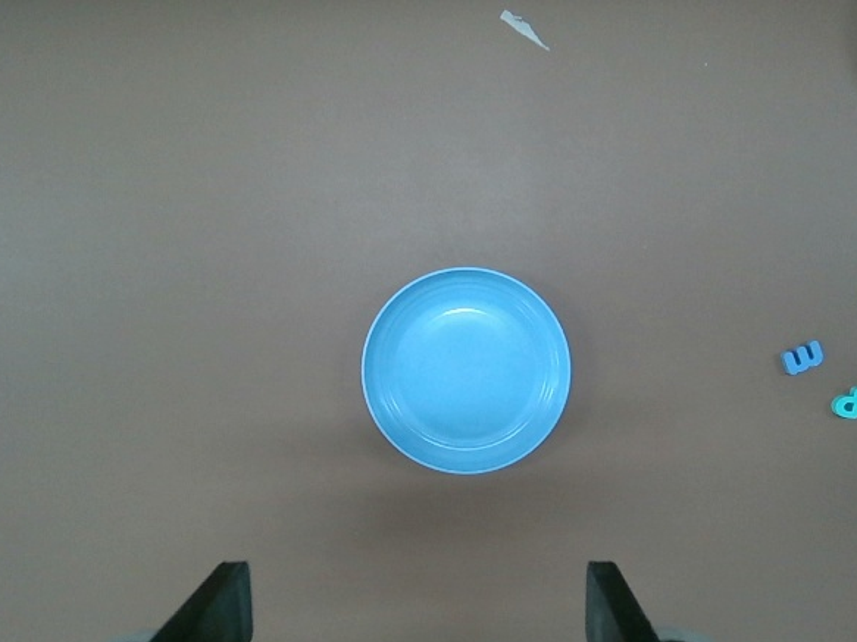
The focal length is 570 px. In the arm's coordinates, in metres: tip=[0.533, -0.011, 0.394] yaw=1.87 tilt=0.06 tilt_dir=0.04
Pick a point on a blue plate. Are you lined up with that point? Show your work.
Blue plate: at (466, 370)
Where the gripper would land: (451, 364)
Offset right in the image ≈ 0.014 m
Offset up in the image ≈ -0.008 m
Image right, in the arm's axes = (cos(yaw), sin(yaw)) = (cos(1.87), sin(1.87)) = (-0.295, 0.956)
Image up, in the arm's axes = (-sin(yaw), cos(yaw)) = (-0.956, -0.295)
Move = offset right × image right + offset up × image up = 0.014 × (-0.295, 0.956) + (-0.008) × (-0.956, -0.295) = (0.004, 0.016) m
Goal = tip + move = (0.533, -0.011) + (0.004, 0.016) = (0.537, 0.005) m
Length of the move = √(0.004² + 0.016²) = 0.016 m
Lined up (within 0.02 m)? 0.016 < 0.02, so yes
